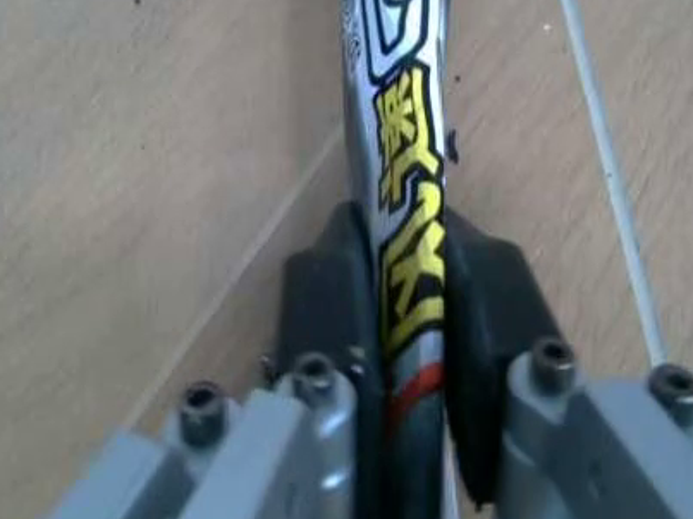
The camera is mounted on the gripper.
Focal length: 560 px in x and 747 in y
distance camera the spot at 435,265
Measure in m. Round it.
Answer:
0.11 metres
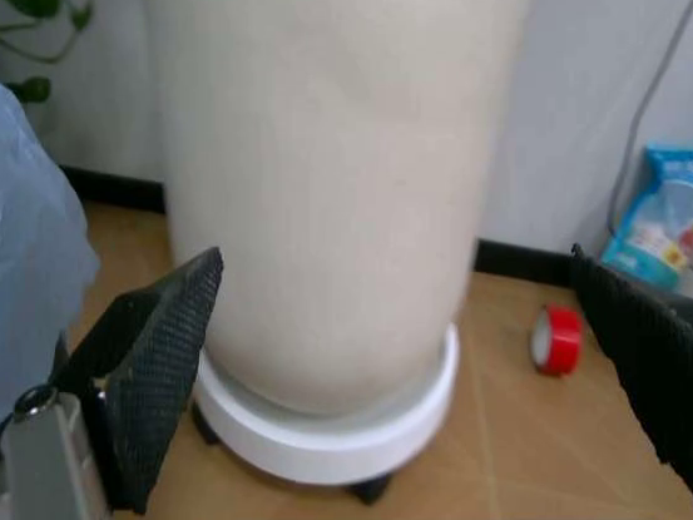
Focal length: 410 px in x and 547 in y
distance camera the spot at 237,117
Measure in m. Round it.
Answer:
0.34 metres
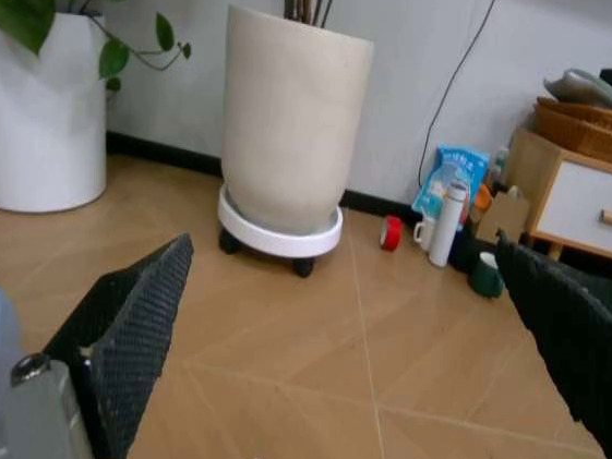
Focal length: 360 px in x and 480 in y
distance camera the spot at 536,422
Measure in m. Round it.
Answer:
0.78 metres
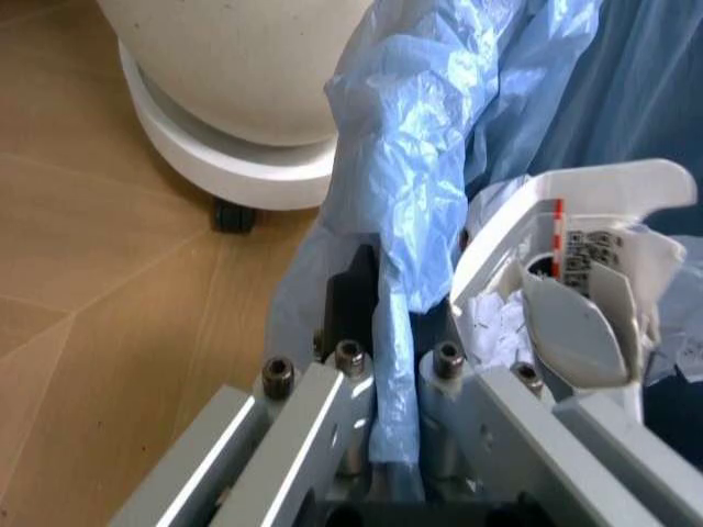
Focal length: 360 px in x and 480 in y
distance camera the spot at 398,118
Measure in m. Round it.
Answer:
0.10 metres
